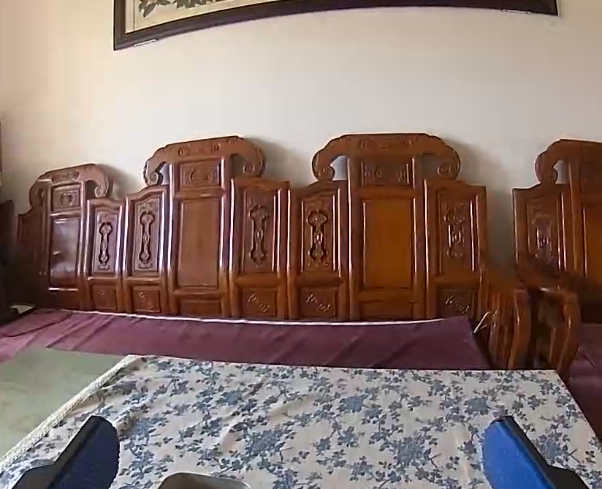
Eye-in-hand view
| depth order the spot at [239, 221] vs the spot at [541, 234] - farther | the spot at [239, 221] |
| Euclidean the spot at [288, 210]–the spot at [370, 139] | 0.39 meters |
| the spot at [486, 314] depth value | 1.32 meters |
